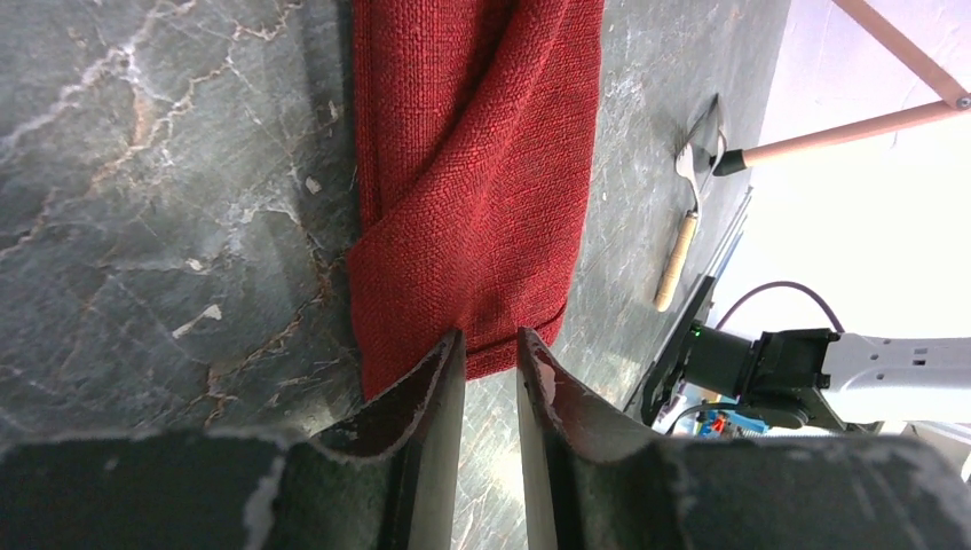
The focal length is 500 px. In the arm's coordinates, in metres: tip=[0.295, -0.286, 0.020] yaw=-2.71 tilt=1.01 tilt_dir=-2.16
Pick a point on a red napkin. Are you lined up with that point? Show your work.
Red napkin: pixel (476, 69)
Where the gripper would land if it went straight down: (469, 331)
Error right in the picture ~ 0.000 m
Error up in the picture ~ 0.075 m
Picture right, in the arm's axes = (cos(yaw), sin(yaw)) = (cos(-2.71), sin(-2.71)) = (-0.908, -0.418)
Picture up, in the arm's axes = (-sin(yaw), cos(yaw)) = (0.418, -0.908)
Move = error right * picture right + error up * picture up = 0.000 * (-0.908, -0.418) + 0.075 * (0.418, -0.908) = (0.031, -0.068) m
Target = tip + move = (0.295, -0.286) + (0.031, -0.068) = (0.326, -0.354) m
Length of the move = sqrt(0.031**2 + (-0.068)**2) = 0.075 m
Lined up (within 0.02 m)? 0.075 >= 0.02, so no
